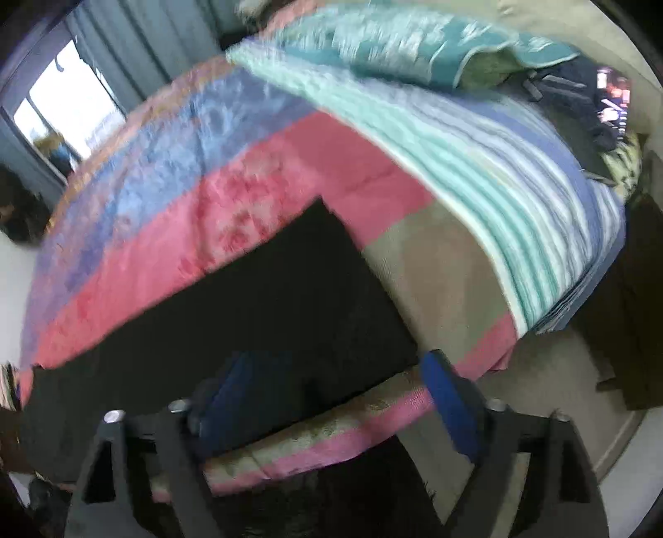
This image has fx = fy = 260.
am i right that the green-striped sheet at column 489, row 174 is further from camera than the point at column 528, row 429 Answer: yes
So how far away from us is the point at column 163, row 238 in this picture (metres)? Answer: 0.283 metres
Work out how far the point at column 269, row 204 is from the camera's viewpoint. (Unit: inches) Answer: 9.9 inches
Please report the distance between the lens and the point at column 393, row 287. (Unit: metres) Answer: 0.185 metres
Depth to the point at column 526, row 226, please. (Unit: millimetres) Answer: 170 millimetres
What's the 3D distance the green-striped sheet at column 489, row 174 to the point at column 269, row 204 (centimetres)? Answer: 22.6 centimetres
